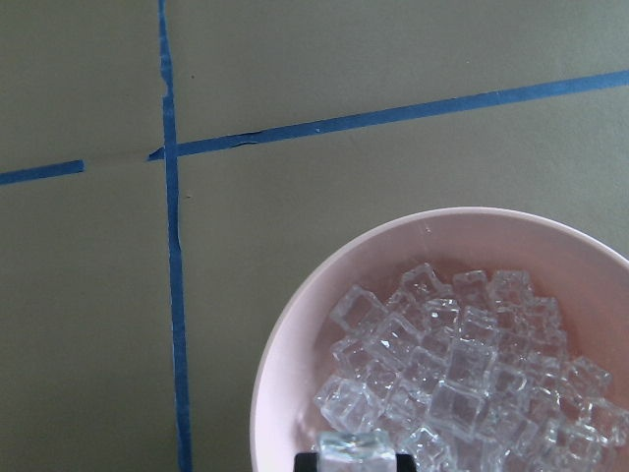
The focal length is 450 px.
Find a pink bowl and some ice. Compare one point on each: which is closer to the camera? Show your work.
Pink bowl: pixel (575, 269), depth ≈ 22.4 cm
Ice: pixel (368, 451), depth ≈ 14.1 cm
Compare the depths: 14.1 < 22.4
Closer to the camera: ice
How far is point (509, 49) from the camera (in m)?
0.325
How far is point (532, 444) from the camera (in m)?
0.240
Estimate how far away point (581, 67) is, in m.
0.316
